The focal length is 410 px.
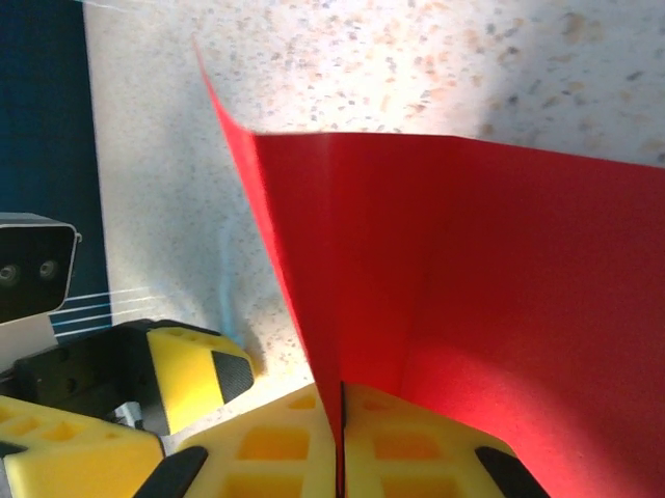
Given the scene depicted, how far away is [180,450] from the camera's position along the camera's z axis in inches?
2.45

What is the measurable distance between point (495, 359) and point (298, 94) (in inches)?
4.74

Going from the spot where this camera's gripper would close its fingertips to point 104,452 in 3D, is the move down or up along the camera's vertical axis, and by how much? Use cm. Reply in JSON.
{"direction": "down", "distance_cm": 2.5}

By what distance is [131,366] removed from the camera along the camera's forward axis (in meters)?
0.223

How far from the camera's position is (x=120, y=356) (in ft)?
0.730

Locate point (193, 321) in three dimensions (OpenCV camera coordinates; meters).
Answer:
(-0.102, 0.050, 0.297)

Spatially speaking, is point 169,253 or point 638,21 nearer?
point 638,21

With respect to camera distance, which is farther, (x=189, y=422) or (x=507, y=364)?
(x=189, y=422)

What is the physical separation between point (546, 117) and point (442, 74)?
32mm

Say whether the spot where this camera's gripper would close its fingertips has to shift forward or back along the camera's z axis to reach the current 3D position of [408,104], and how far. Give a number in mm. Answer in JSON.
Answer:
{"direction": "forward", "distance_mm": 23}

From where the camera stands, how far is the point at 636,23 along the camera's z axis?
7.3cm

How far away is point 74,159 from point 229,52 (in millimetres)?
491

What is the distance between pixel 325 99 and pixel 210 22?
11.9cm

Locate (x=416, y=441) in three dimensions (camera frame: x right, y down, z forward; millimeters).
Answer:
(14, 32, 68)

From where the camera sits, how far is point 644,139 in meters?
0.074

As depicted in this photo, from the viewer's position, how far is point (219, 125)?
223mm

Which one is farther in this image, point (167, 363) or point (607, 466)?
point (167, 363)

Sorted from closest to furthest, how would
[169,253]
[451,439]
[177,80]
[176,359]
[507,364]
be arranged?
1. [451,439]
2. [507,364]
3. [176,359]
4. [177,80]
5. [169,253]

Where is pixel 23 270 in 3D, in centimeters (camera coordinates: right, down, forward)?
(-13.3, 0.7, 17.2)

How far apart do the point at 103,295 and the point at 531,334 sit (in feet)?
2.131

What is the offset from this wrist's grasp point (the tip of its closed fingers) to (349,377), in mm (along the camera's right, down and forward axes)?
(3, -3, 10)

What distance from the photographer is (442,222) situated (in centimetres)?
10.1

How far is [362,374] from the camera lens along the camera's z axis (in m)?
0.106

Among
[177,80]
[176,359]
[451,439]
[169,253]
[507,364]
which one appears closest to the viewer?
[451,439]

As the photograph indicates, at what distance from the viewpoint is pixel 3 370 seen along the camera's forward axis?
18.0cm

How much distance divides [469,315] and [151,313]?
0.377 metres

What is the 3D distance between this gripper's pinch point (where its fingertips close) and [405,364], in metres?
0.029
